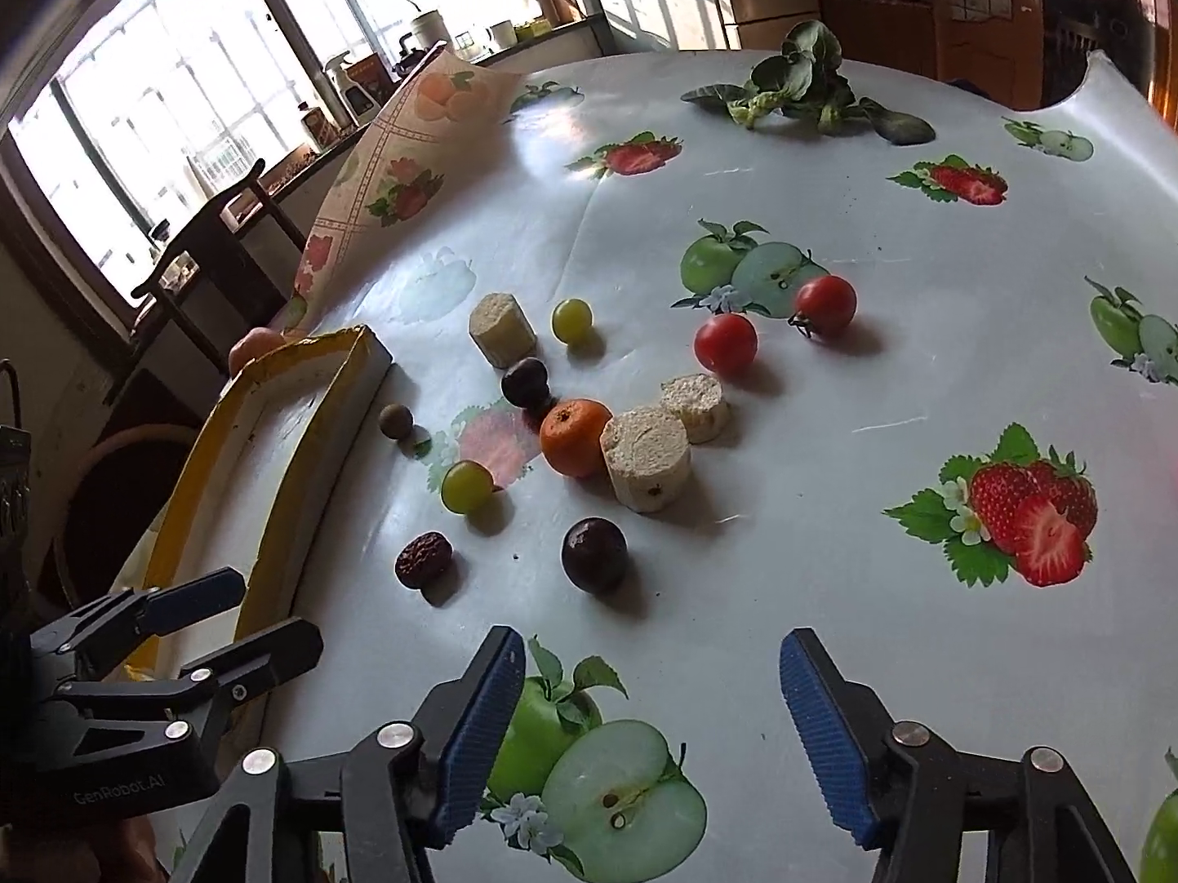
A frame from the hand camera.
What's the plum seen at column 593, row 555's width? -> 0.026 meters
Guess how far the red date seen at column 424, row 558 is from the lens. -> 0.211 meters
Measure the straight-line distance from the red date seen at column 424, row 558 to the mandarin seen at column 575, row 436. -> 0.089 meters
